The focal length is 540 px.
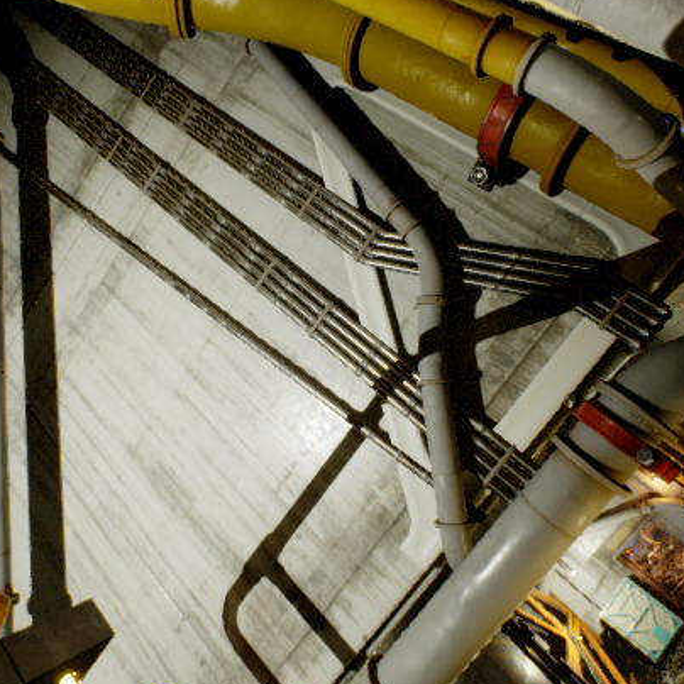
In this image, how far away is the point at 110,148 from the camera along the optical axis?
6884mm

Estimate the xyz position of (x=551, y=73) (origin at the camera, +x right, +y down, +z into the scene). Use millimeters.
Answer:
(1037, -1346, 2663)

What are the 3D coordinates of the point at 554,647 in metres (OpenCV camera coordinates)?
(7.72, 11.09, 21.29)

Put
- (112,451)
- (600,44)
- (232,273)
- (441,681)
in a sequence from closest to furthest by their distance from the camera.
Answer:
(600,44), (441,681), (232,273), (112,451)

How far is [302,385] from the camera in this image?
5.61 meters

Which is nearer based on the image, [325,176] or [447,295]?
[447,295]

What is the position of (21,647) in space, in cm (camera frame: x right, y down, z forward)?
(-139, 131, 238)

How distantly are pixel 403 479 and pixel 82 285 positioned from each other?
4934mm

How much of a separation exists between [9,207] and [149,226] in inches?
111

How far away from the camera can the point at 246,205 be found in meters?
6.18

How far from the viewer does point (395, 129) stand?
5548mm

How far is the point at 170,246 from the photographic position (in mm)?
6563

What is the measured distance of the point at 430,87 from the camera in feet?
15.0

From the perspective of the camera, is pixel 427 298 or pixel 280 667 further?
pixel 280 667

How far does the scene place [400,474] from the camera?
205 inches

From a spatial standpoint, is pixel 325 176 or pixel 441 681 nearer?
pixel 441 681

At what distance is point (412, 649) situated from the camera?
15.2 ft

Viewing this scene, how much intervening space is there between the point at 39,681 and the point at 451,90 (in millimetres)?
4700

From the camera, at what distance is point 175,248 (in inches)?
257

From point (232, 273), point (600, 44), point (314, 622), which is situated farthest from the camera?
point (232, 273)

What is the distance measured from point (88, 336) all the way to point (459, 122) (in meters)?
5.27

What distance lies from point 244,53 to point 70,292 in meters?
3.89

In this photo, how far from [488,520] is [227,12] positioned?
20.0ft
